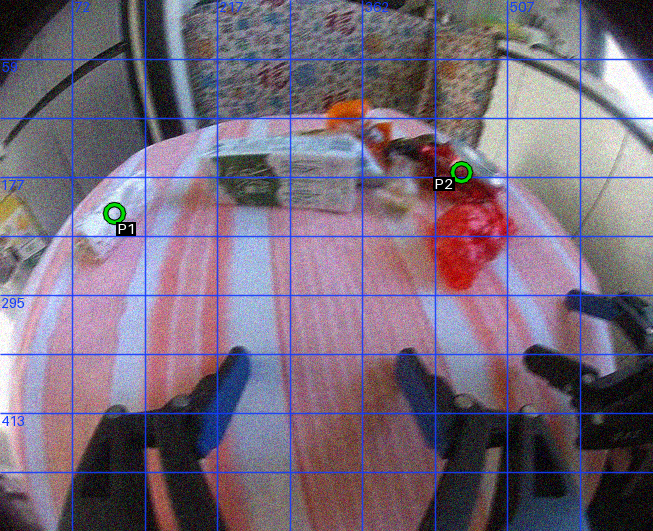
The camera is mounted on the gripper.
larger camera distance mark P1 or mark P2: mark P2
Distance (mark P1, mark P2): 29.5 centimetres
